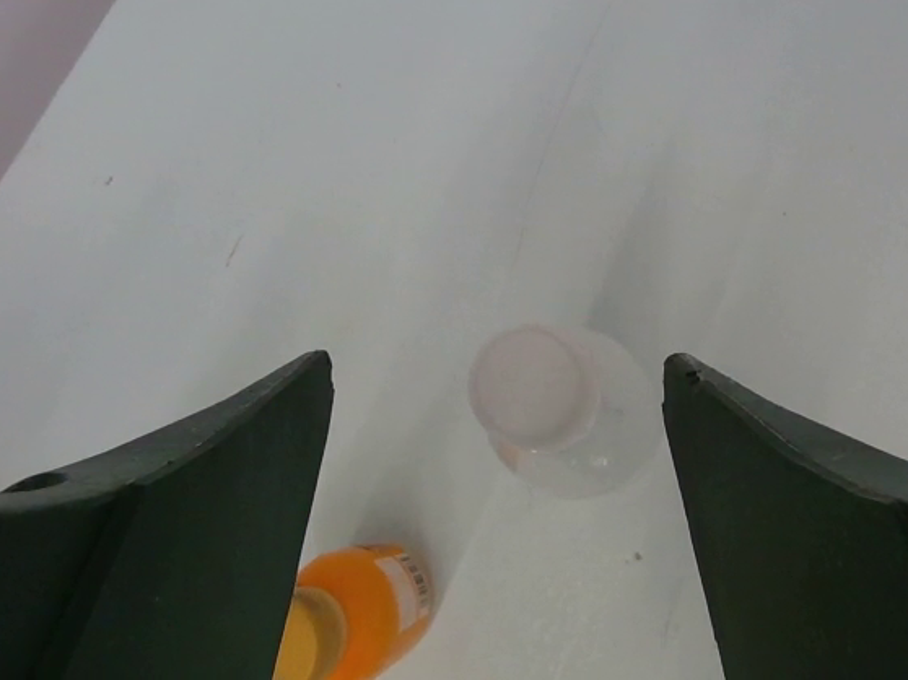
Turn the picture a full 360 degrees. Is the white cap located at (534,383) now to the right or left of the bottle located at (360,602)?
Right.
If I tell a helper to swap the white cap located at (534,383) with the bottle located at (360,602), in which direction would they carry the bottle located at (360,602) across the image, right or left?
Right.
